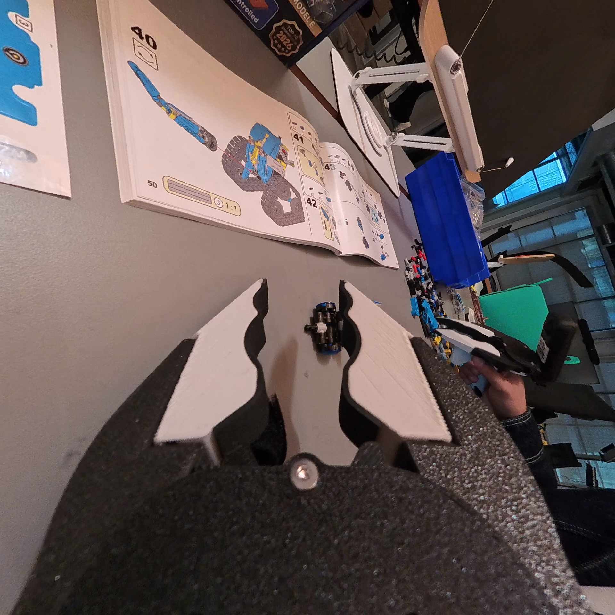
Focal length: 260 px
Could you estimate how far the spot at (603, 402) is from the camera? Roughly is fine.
approximately 35in

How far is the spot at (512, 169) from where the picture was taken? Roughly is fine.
approximately 19in

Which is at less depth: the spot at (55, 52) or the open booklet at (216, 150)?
the spot at (55, 52)

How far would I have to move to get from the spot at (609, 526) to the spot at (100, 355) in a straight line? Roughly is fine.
approximately 21in

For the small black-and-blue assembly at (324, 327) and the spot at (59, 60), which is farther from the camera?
the small black-and-blue assembly at (324, 327)

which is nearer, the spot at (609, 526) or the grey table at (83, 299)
the grey table at (83, 299)

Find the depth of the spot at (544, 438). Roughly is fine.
approximately 185in

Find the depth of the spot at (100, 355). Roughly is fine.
approximately 4in

